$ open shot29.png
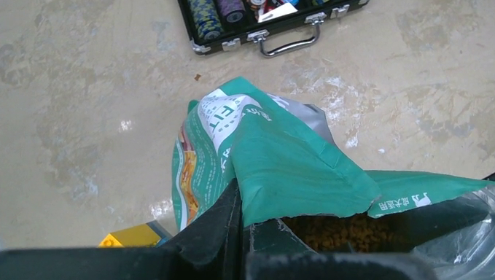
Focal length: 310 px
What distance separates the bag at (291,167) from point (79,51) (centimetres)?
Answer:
approx. 51.8 centimeters
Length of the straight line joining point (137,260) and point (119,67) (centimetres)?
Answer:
approx. 54.1 centimeters
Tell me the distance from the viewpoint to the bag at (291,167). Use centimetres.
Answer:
approx. 13.6 centimeters
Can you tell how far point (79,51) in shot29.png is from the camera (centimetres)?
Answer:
approx. 52.7 centimeters
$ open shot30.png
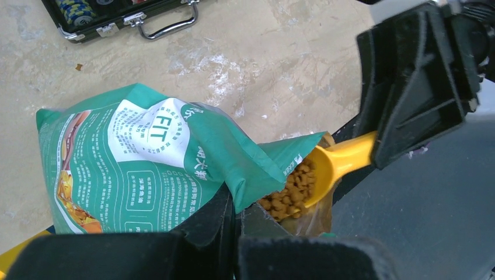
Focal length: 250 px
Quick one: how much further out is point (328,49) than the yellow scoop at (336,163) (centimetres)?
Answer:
approx. 29.9 centimeters
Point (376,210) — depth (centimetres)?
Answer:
approx. 52.1 centimeters
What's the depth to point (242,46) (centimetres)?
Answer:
approx. 45.7 centimeters
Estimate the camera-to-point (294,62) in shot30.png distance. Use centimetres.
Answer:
approx. 48.2 centimeters
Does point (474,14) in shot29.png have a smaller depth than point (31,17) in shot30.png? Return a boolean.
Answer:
false
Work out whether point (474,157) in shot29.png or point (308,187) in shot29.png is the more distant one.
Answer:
point (474,157) in shot29.png
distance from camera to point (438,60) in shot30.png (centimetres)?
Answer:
approx. 19.0 centimeters
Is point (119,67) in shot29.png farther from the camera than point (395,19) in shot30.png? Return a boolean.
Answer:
true
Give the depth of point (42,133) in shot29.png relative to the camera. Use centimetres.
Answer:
approx. 50.9 centimeters
